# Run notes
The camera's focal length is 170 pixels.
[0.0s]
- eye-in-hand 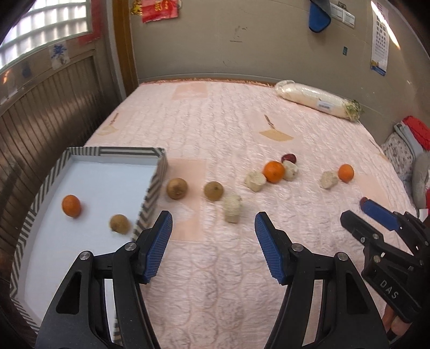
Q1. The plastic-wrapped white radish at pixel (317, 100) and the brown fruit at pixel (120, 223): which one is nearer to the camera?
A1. the brown fruit

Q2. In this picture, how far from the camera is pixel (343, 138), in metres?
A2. 0.338 metres

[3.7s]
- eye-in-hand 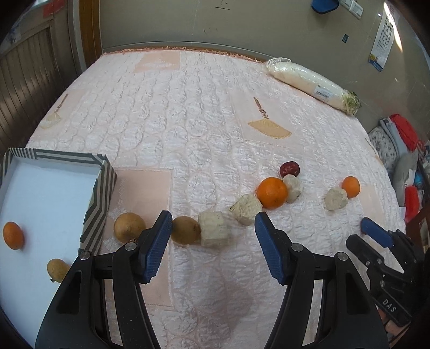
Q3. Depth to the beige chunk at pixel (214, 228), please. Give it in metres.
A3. 0.136 metres

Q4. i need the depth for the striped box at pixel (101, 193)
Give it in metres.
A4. 0.118 metres

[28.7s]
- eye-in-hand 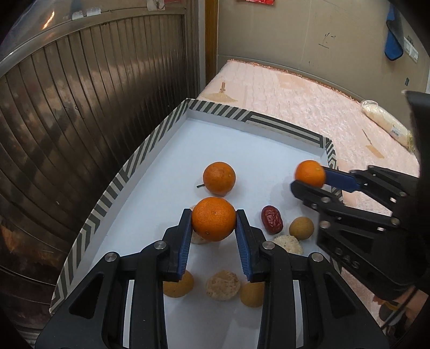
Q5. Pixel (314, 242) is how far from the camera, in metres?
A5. 0.141 metres

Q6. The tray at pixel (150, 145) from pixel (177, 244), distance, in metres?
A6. 0.137 metres

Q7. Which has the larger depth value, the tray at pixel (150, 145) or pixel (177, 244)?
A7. the tray at pixel (150, 145)

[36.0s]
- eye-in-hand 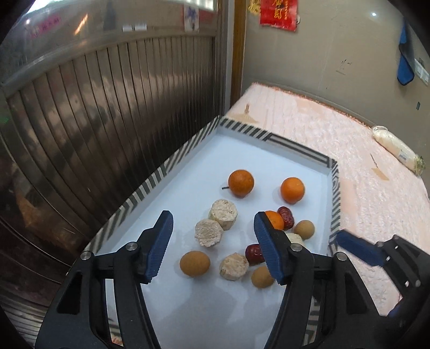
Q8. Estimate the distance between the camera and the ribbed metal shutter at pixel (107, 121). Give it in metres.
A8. 0.231 metres

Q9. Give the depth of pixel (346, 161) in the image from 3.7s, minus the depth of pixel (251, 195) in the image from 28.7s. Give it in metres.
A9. 0.071 metres

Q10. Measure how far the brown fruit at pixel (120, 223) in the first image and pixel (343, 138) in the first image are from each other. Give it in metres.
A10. 0.518 metres

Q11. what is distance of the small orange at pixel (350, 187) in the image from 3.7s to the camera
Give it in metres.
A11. 0.186 metres

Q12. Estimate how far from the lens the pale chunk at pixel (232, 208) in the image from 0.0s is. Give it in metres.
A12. 0.180 metres

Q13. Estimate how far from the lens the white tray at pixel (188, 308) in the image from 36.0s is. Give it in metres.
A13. 0.120 metres

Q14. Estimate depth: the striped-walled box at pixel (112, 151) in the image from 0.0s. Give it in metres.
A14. 0.243 metres

